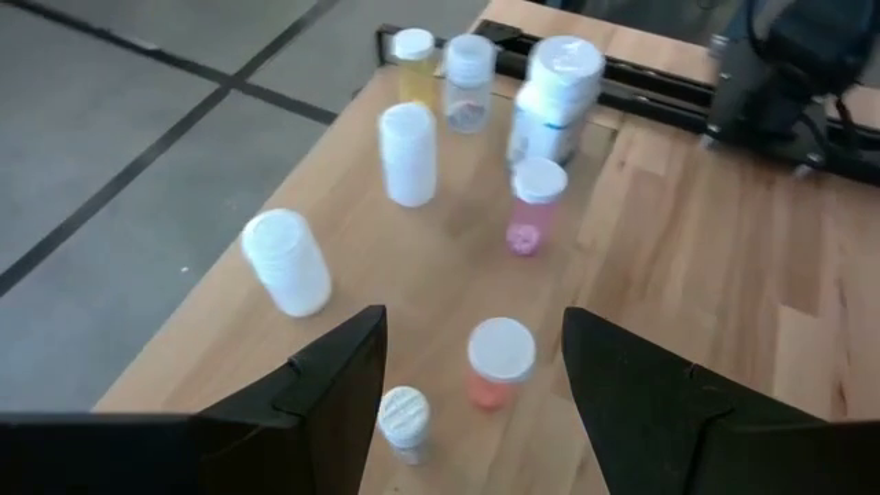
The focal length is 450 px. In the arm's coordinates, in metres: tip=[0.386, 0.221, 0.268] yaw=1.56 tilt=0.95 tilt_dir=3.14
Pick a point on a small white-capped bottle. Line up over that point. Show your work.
Small white-capped bottle: pixel (407, 128)
Going straight down, the gripper lands at: (468, 442)
Error right in the image ≈ -0.032 m
Error up in the image ≈ 0.156 m
Image right, in the arm's axes = (cos(yaw), sin(yaw)) = (cos(1.56), sin(1.56)) = (0.011, 1.000)
Image up, in the arm's axes = (-sin(yaw), cos(yaw)) = (-1.000, 0.011)
Move = error right × image right + error up × image up = -0.032 × (0.011, 1.000) + 0.156 × (-1.000, 0.011) = (-0.156, -0.030) m
Goal = tip + move = (0.386, 0.221) + (-0.156, -0.030) = (0.230, 0.191) m
Distance to move = √((-0.156)² + (-0.030)²) = 0.159 m
Lined up already (within 0.02 m)? 0.159 ≥ 0.02, so no
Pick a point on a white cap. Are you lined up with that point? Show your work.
White cap: pixel (502, 351)
Going straight down, the gripper lands at: (468, 442)
Error right in the image ≈ 0.013 m
Error up in the image ≈ 0.023 m
Image right, in the arm's axes = (cos(yaw), sin(yaw)) = (cos(1.56), sin(1.56)) = (0.011, 1.000)
Image up, in the arm's axes = (-sin(yaw), cos(yaw)) = (-1.000, 0.011)
Move = error right × image right + error up × image up = 0.013 × (0.011, 1.000) + 0.023 × (-1.000, 0.011) = (-0.023, 0.013) m
Goal = tip + move = (0.386, 0.221) + (-0.023, 0.013) = (0.363, 0.234) m
Distance to move = √((-0.023)² + 0.013²) = 0.026 m
Lined up (within 0.02 m)? 0.026 ≥ 0.02, so no
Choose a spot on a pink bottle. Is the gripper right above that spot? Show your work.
Pink bottle: pixel (539, 180)
Going straight down, the gripper lands at: (468, 442)
Error right in the image ≈ 0.039 m
Error up in the image ≈ 0.114 m
Image right, in the arm's axes = (cos(yaw), sin(yaw)) = (cos(1.56), sin(1.56)) = (0.011, 1.000)
Image up, in the arm's axes = (-sin(yaw), cos(yaw)) = (-1.000, 0.011)
Move = error right × image right + error up × image up = 0.039 × (0.011, 1.000) + 0.114 × (-1.000, 0.011) = (-0.114, 0.040) m
Goal = tip + move = (0.386, 0.221) + (-0.114, 0.040) = (0.272, 0.261) m
Distance to move = √((-0.114)² + 0.040²) = 0.121 m
Lined up (within 0.02 m)? 0.121 ≥ 0.02, so no
